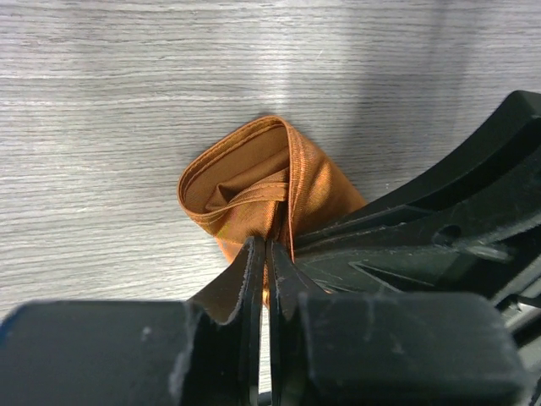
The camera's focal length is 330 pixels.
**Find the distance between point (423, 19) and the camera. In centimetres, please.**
16.1 centimetres

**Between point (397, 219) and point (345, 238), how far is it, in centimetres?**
2.4 centimetres

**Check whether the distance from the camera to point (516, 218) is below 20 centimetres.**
yes

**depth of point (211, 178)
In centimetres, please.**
16.8 centimetres

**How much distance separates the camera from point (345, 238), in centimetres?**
14.7 centimetres

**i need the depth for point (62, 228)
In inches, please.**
6.5 inches

